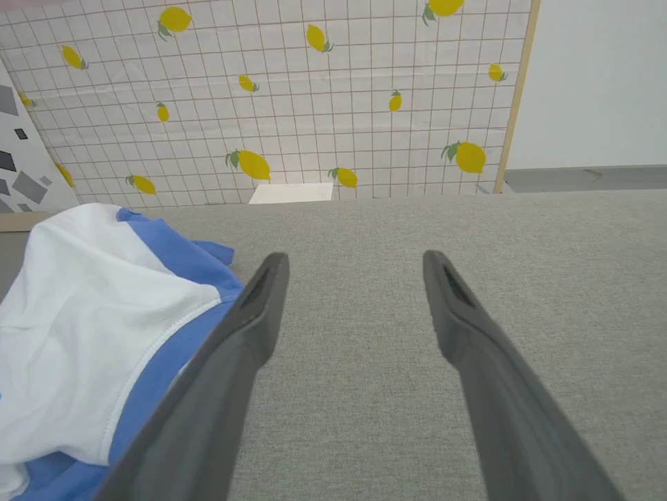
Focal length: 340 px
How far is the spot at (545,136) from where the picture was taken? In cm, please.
104.1 cm.
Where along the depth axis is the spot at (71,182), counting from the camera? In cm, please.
103.2 cm.
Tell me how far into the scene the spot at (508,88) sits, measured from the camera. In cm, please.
79.4 cm.
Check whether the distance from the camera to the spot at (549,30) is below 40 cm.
Nope.
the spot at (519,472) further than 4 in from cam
Nope.
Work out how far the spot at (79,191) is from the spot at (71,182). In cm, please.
3.3 cm.
